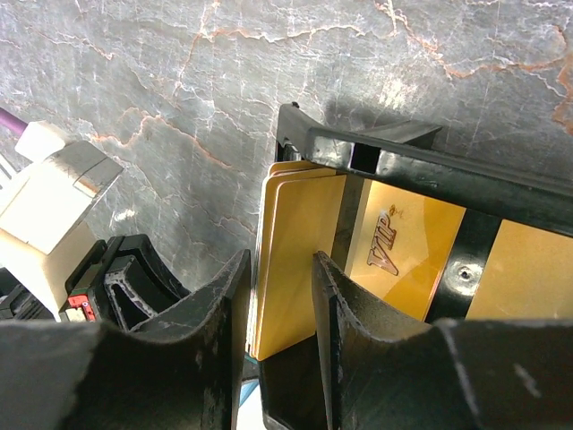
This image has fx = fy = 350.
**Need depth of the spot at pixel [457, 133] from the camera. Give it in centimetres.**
approx. 14.6 cm

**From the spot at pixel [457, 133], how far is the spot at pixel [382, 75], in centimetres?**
approx. 4.1 cm

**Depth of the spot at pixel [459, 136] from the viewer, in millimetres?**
approx. 146 mm

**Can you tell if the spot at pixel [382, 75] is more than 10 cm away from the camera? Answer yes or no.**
yes

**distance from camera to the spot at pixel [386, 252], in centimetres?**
approx. 16.2 cm

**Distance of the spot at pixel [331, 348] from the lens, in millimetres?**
approx. 90 mm

